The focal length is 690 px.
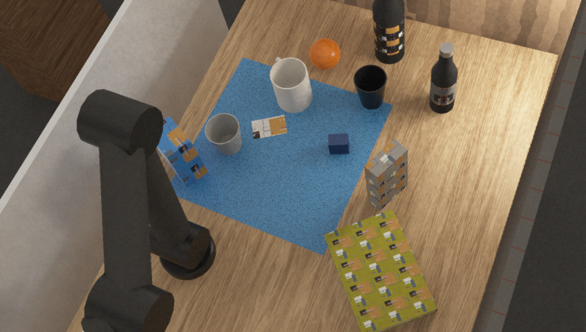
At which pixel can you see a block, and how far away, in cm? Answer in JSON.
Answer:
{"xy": [338, 144], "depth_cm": 163.0}

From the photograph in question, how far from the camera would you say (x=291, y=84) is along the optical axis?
177.7 cm

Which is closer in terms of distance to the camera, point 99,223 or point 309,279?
point 309,279

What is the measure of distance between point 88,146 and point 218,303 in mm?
531

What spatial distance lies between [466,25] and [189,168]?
0.853 metres

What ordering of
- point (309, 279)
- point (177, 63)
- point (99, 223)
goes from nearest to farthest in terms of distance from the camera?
point (309, 279)
point (99, 223)
point (177, 63)

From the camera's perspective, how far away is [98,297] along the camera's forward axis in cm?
108.8

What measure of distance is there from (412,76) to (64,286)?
1.062 m

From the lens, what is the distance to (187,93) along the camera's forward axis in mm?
2134

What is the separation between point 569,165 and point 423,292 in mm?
1213

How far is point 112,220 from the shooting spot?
3.644ft

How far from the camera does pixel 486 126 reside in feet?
5.408

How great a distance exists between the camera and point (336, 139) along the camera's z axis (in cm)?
163.7

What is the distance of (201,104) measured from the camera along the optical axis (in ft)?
5.886

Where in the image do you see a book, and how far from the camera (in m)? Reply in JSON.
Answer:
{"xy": [379, 273], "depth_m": 1.499}

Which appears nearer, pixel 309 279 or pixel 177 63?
pixel 309 279

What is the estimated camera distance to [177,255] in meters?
1.480

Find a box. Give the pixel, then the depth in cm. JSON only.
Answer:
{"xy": [180, 153], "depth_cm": 156.9}

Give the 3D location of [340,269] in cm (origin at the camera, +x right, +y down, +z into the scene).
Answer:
(10.5, 22.8, 151.6)

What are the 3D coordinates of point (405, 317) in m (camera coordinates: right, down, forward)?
(0.237, 0.320, 1.449)

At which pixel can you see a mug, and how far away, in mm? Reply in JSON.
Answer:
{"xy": [289, 78], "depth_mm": 1758}
